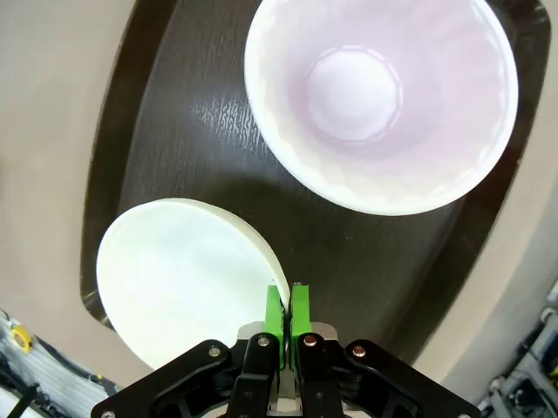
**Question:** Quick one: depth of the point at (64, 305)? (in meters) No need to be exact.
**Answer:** Close to 0.28 meters.

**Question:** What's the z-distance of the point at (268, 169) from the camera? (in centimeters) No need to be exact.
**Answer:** The camera is 22 centimeters from the point at (268, 169).

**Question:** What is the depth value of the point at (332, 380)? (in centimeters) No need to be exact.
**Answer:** 8 centimeters or so.

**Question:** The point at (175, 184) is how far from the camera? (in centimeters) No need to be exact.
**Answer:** Roughly 22 centimeters.

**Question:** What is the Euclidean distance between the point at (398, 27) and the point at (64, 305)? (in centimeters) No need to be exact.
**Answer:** Around 38 centimeters, point to point.

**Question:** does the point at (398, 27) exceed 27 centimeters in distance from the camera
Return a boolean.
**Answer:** false

